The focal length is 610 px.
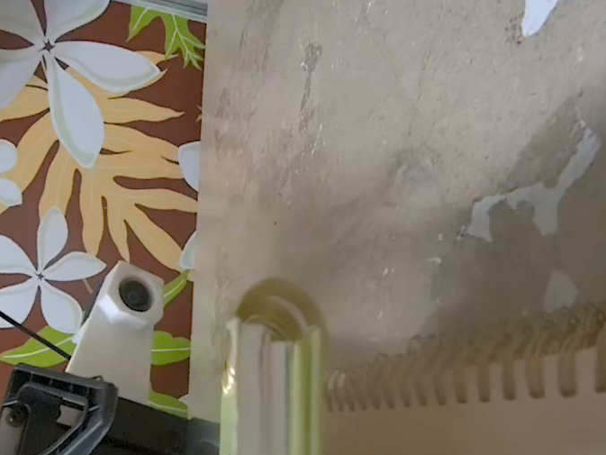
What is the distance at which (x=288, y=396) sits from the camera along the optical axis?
0.08m

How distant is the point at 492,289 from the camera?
0.752 ft

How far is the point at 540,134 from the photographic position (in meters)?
0.22

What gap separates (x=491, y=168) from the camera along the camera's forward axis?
0.24 meters

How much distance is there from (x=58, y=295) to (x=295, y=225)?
421 mm

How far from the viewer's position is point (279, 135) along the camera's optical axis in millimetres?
479

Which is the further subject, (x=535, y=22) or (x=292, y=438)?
(x=535, y=22)

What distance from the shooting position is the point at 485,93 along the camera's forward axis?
249 millimetres

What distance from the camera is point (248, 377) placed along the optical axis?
0.08 m

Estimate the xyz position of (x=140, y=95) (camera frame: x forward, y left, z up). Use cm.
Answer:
(81.4, 21.7, 15.7)

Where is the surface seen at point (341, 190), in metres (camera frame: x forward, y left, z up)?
(0.361, -0.022, 0.018)

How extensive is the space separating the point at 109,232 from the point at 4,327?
6.45 inches

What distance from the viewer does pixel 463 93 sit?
0.26 metres

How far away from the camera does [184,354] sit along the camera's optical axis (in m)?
0.76

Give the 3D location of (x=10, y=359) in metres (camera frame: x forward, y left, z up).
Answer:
(0.679, 0.344, -0.146)

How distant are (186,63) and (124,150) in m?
0.15

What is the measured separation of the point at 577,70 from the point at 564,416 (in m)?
0.12

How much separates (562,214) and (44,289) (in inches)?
25.56

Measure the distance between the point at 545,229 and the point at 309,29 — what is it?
0.917ft
